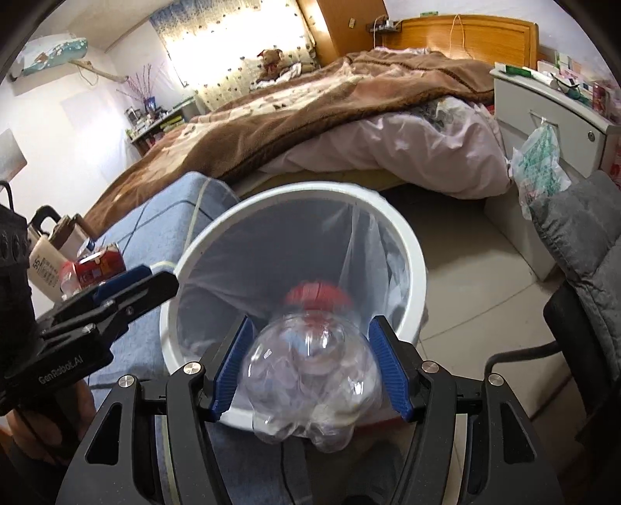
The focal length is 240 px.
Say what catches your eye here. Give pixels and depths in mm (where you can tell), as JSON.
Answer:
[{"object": "bin", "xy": [311, 190], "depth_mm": 257}, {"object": "red box", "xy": [99, 266]}]

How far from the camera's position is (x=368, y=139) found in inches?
20.64

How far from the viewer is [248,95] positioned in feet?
4.74

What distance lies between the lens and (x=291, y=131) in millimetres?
518

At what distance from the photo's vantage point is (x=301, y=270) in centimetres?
30.6

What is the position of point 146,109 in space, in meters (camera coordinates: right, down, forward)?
(-1.885, -1.763, 1.863)

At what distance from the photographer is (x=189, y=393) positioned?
0.06 meters

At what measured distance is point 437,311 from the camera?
61.1 cm

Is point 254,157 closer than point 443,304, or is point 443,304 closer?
point 254,157

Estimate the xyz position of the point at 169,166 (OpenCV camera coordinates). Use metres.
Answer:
(-0.558, -0.377, 0.782)

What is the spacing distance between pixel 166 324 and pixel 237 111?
132.4cm

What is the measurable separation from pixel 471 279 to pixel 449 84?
2.103 feet

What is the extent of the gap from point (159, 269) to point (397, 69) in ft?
3.57

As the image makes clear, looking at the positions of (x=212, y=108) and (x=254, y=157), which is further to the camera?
(x=212, y=108)

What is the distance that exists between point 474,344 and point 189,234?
0.71 metres

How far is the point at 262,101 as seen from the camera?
3.995ft

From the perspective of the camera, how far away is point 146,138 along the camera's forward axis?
1.92 meters
